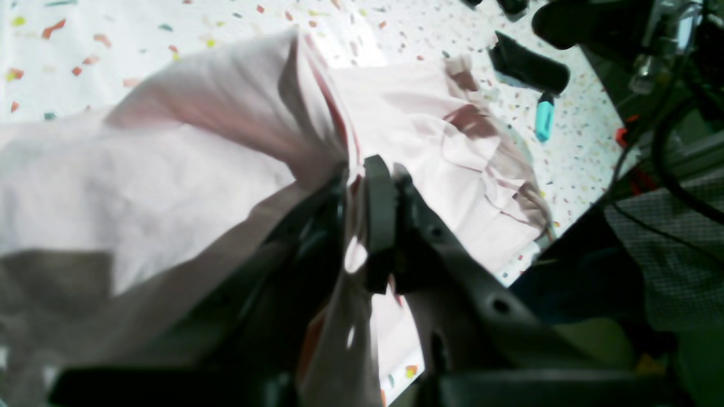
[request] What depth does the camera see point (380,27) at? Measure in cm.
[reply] 34.0 cm.
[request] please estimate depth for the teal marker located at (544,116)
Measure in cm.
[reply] 43.5 cm.
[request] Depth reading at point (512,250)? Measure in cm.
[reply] 30.0 cm.
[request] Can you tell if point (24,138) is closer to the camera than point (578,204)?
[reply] Yes.
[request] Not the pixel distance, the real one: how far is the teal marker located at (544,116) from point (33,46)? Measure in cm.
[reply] 51.9 cm.
